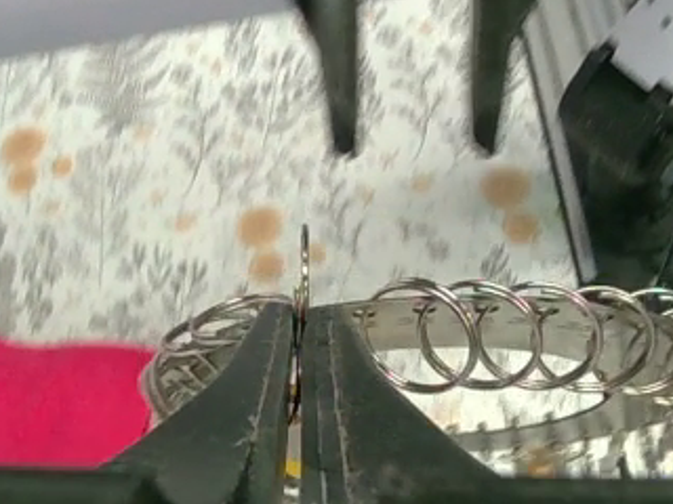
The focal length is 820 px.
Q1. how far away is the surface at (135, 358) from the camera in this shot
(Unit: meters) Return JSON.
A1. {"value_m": 0.626}

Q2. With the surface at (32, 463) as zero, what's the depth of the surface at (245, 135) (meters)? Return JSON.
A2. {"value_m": 0.145}

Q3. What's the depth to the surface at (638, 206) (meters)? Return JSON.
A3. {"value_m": 0.598}

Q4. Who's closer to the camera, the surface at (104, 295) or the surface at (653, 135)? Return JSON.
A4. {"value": "surface at (653, 135)"}

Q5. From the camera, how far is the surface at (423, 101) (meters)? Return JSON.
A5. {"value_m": 0.720}

